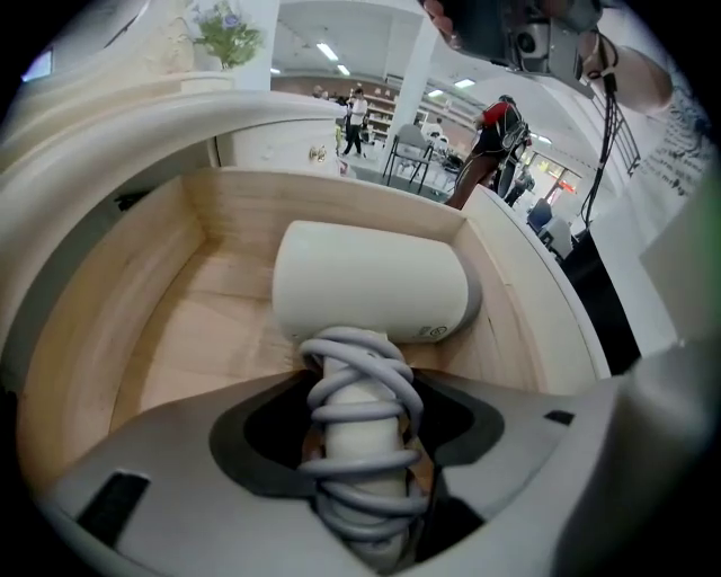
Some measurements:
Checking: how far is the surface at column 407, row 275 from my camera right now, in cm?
It's 8.2 cm away.
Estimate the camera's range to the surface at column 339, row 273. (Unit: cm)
7.8 cm from the camera.
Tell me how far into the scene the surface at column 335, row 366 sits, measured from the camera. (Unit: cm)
Roughly 7.2 cm.
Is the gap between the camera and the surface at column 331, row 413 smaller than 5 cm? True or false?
False
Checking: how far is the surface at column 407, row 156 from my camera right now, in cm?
That's 171.7 cm.
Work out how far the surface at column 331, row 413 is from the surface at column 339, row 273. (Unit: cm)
roughly 6.2 cm
